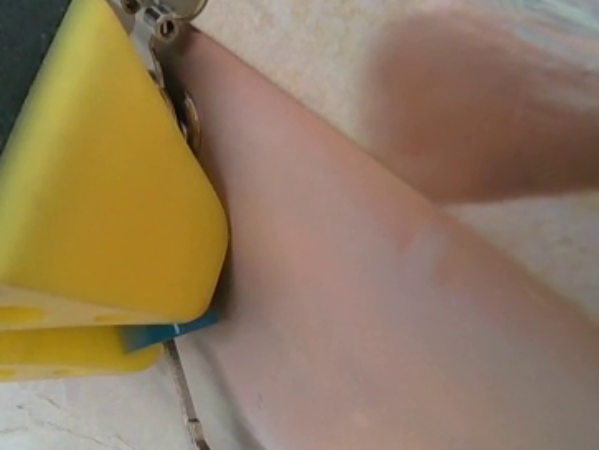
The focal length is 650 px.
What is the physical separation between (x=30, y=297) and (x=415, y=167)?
37 millimetres

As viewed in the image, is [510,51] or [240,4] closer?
[510,51]

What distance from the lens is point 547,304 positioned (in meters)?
0.054

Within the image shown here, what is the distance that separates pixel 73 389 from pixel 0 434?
0.028 m

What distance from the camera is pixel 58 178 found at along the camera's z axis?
0.195ft

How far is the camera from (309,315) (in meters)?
0.079

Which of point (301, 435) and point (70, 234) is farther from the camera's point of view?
point (301, 435)

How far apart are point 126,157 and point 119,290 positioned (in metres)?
0.014

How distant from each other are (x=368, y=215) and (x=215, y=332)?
41mm

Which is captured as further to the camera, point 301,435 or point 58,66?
point 301,435

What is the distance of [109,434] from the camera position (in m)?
0.197

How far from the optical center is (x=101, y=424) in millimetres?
200

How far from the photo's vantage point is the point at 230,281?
0.092m

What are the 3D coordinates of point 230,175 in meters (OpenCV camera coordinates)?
(-0.009, -0.006, 0.086)

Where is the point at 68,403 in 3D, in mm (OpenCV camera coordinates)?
(-77, 60, 206)

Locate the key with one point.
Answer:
[193, 412]

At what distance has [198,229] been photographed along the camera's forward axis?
82 millimetres

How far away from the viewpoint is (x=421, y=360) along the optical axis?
0.066 m
